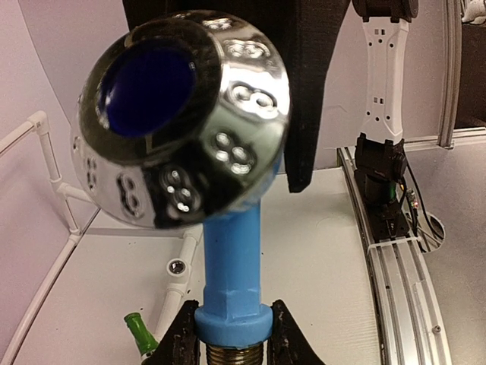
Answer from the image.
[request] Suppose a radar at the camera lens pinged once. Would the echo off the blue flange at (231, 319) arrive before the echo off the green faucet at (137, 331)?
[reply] yes
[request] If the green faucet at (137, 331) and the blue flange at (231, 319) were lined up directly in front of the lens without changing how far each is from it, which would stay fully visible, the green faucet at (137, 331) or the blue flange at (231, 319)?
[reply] the blue flange
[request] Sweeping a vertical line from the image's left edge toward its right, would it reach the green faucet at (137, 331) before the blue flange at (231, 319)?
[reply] yes
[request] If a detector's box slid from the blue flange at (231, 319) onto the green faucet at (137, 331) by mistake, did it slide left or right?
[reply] left
